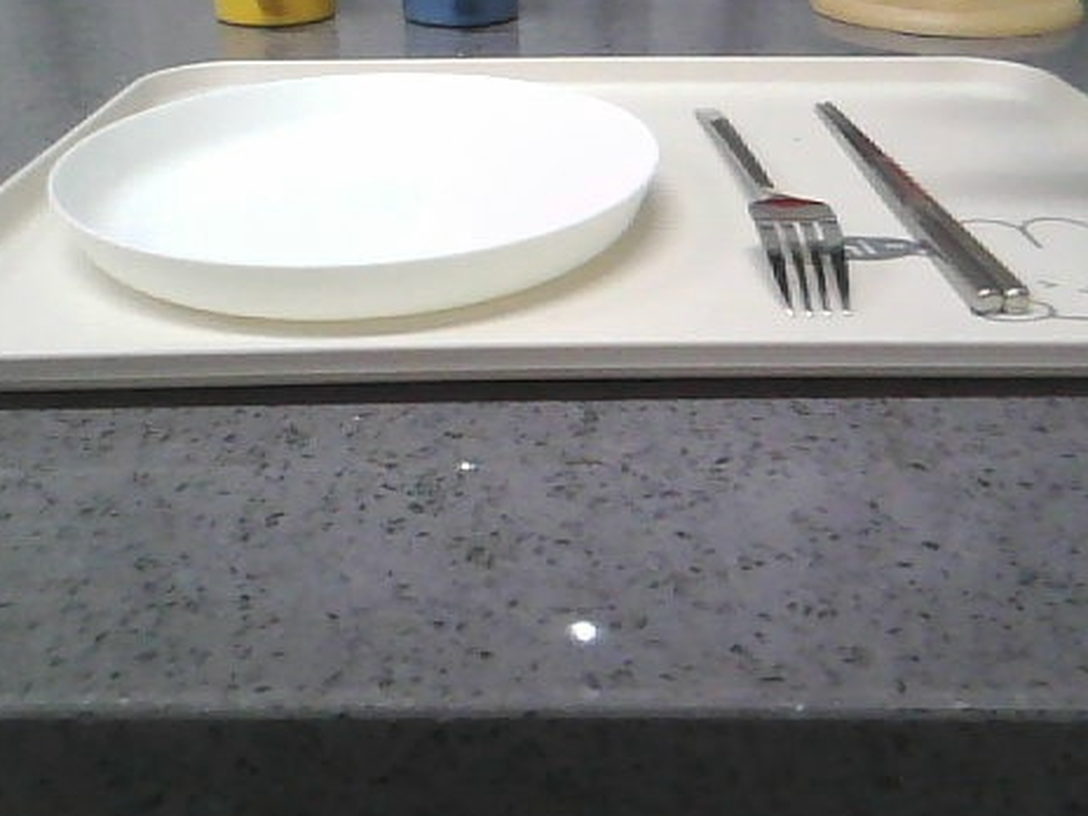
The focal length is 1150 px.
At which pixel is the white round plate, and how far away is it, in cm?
(158, 193), 38.4 cm
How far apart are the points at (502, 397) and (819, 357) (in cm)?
7.4
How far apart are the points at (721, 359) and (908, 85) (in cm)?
28.4
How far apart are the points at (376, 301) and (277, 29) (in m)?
0.391
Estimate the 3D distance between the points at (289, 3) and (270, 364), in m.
0.418
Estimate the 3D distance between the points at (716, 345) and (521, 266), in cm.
6.2
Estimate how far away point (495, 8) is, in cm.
63.8
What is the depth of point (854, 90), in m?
0.499
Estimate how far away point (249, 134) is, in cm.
42.3
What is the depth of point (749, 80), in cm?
50.0
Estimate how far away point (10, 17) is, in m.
0.783
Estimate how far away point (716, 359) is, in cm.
26.1
